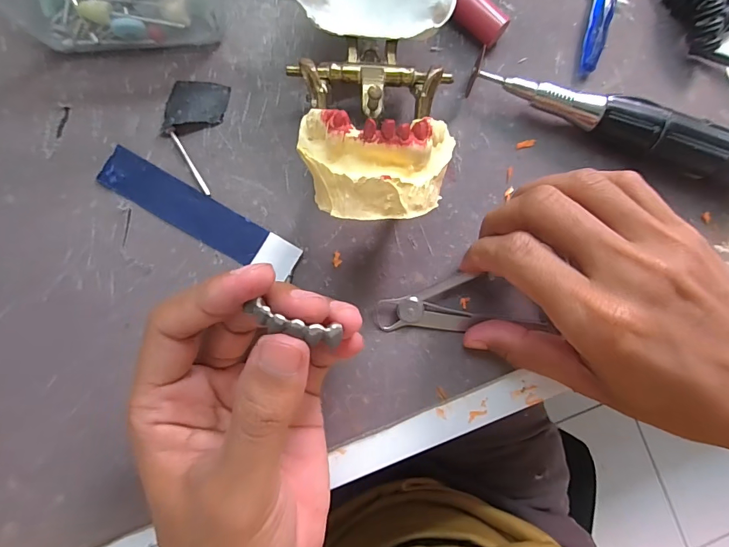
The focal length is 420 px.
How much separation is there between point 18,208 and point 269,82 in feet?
0.438

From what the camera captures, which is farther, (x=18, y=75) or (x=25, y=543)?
(x=18, y=75)

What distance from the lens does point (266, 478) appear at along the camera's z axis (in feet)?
0.452

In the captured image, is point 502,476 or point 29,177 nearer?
point 29,177

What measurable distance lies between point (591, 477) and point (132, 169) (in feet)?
2.201

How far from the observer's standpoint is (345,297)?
0.701 feet

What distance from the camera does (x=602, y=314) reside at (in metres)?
0.146

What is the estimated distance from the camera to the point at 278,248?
0.697 ft

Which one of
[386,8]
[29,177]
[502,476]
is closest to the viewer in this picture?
[386,8]

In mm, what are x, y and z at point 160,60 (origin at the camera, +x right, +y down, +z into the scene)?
(-103, -109, 223)

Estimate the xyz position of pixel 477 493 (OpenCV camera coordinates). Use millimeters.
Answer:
(116, 224, 418)

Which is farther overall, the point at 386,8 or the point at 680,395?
the point at 386,8

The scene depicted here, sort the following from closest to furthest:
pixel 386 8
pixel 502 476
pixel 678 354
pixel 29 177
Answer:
pixel 678 354
pixel 386 8
pixel 29 177
pixel 502 476

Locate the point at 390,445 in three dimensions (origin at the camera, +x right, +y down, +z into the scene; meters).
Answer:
(0.014, 0.087, 0.211)

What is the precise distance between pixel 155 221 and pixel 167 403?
0.097 metres

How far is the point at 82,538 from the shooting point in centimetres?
19.9

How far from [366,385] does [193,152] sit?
146 millimetres

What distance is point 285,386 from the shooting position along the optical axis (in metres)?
0.136

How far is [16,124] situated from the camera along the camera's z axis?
0.217 metres

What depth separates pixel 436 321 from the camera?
0.212 metres

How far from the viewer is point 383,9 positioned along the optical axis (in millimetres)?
194

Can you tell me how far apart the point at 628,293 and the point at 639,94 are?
0.496 feet

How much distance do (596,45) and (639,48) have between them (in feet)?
0.116
